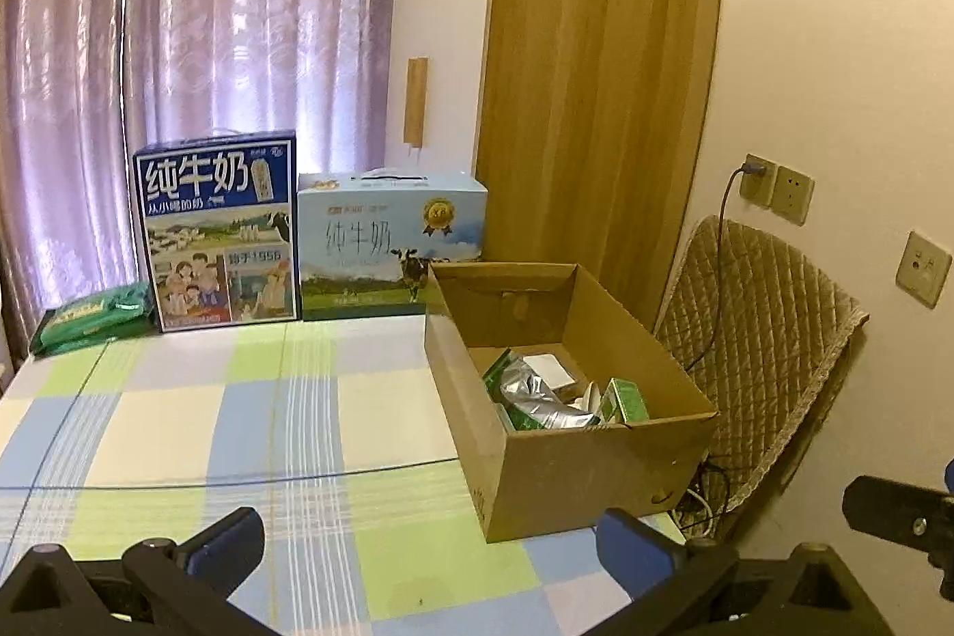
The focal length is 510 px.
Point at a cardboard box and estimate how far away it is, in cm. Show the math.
Location: (375, 230)
Edge pixels: (300, 247), (481, 236)
Apparent size = √((481 − 300)² + (247 − 236)²) = 181 px
Real size ≈ 26.0 cm
Depth = focal length × real size ÷ apparent size = 510 × 26.0 ÷ 181 = 73.3 cm
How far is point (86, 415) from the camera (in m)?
0.53
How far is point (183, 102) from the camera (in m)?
1.22
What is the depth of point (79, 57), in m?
0.99
